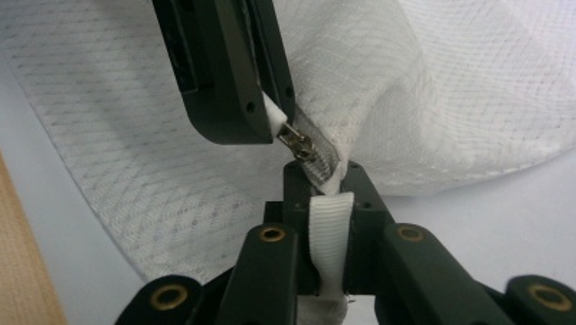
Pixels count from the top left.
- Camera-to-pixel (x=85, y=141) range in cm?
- 14.2 centimeters
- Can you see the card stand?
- no
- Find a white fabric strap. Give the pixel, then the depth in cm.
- (x=330, y=232), 7.6 centimeters
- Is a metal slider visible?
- yes
